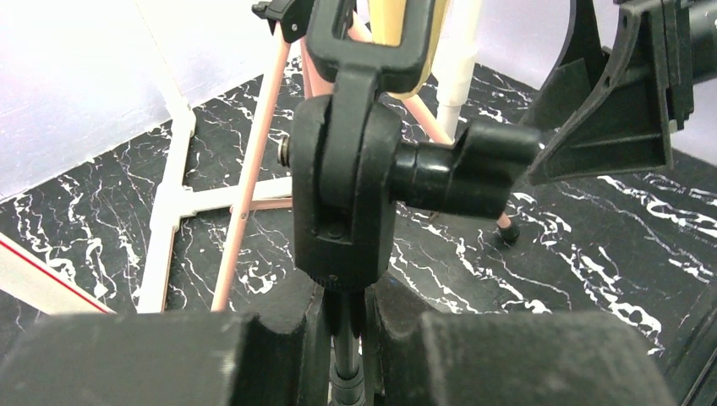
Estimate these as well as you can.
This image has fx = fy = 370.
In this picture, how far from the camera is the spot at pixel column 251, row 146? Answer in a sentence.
The camera sees the spot at pixel column 251, row 146 at a depth of 0.286 meters.

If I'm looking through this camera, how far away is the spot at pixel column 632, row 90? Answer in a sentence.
Measured from the camera, the spot at pixel column 632, row 90 is 0.215 meters away.

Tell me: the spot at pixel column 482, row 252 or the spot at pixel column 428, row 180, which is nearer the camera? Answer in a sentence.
Looking at the spot at pixel column 482, row 252 and the spot at pixel column 428, row 180, what sits nearer the lens is the spot at pixel column 428, row 180.

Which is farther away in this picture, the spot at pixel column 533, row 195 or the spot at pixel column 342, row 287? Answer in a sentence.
For the spot at pixel column 533, row 195 versus the spot at pixel column 342, row 287, the deeper object is the spot at pixel column 533, row 195.

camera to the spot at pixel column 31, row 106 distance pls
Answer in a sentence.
From the look of it, the spot at pixel column 31, row 106 is 0.499 meters from the camera.

